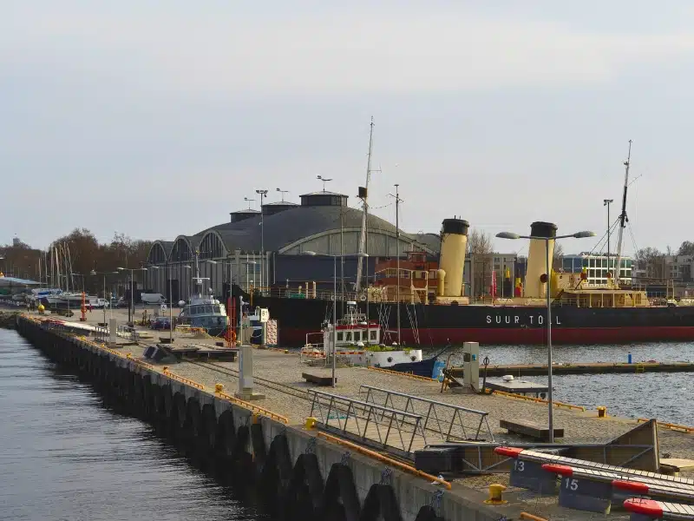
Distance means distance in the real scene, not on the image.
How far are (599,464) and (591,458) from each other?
1730 millimetres

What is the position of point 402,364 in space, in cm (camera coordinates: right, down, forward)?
(280, 526, 5388)

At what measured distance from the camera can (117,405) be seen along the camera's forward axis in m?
56.2

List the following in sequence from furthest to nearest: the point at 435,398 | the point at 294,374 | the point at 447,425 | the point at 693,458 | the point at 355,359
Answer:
the point at 355,359
the point at 294,374
the point at 435,398
the point at 447,425
the point at 693,458

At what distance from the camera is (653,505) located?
623 inches

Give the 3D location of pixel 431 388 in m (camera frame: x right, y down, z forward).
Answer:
(3.25, 4.91, 40.75)

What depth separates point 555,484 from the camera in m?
19.9

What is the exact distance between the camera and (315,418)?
31328 mm

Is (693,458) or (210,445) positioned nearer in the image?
(693,458)

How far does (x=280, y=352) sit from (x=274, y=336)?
1481 centimetres

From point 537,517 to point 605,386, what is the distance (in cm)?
4685

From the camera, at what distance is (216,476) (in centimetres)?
3459

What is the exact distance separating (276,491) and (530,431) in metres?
8.32

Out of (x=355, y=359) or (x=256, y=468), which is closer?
(x=256, y=468)

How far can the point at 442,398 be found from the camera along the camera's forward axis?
36.8 meters

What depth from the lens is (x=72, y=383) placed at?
230 feet

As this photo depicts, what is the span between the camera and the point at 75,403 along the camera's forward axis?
5772 centimetres

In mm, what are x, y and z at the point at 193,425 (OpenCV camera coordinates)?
(-5999, 6405, 41344)

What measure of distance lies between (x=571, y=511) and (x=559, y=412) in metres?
14.2

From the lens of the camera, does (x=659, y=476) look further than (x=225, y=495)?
No

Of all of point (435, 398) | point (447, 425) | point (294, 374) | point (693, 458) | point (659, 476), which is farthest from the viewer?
point (294, 374)

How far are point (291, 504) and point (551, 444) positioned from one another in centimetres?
889

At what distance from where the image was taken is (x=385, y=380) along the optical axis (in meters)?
44.5
